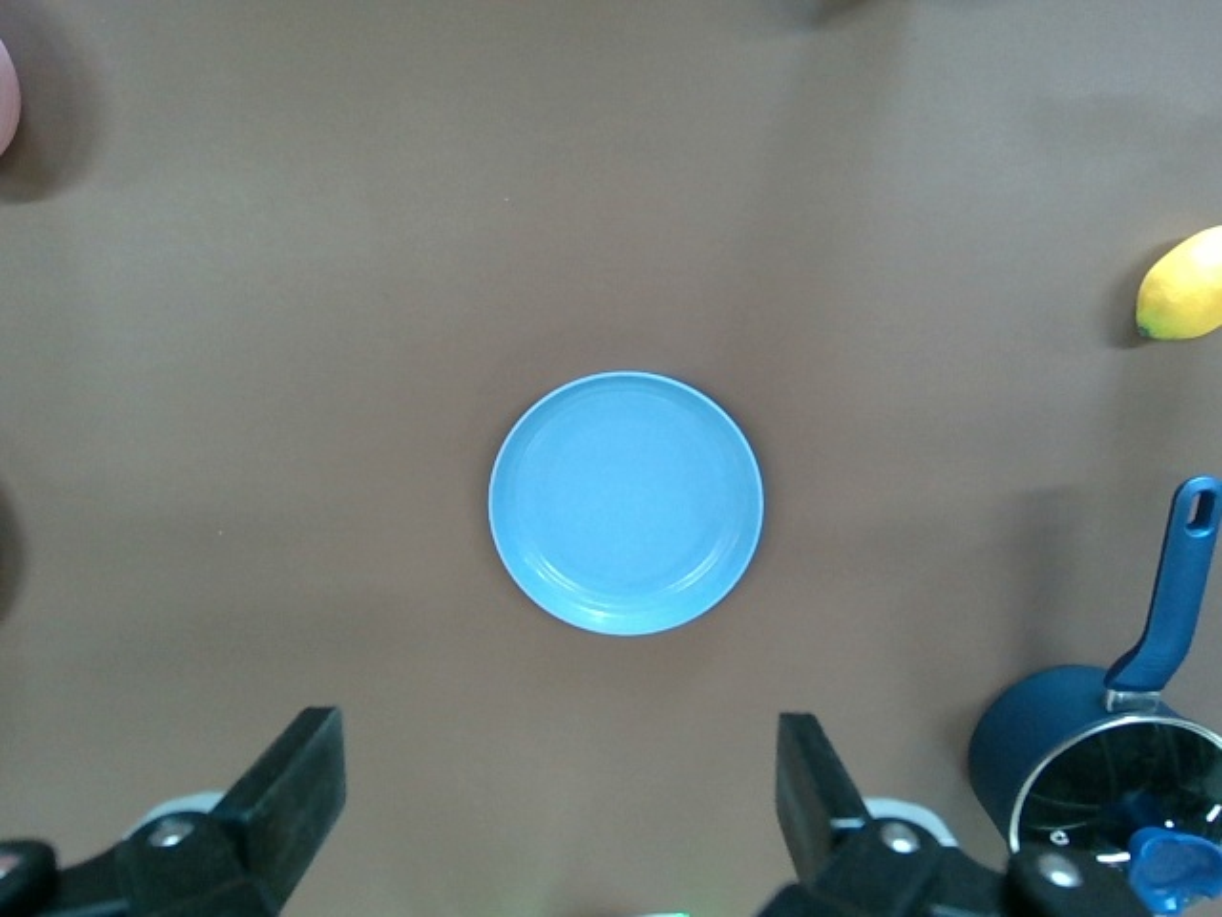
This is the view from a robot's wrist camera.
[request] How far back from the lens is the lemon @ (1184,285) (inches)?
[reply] 19.0 inches
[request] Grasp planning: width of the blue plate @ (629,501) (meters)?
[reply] 0.202 meters
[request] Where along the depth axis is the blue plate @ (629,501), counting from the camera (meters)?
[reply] 0.554 meters
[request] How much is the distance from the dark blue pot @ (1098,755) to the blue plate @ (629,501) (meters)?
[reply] 0.376 meters
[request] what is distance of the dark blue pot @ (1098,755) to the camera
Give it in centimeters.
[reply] 51.4 centimeters
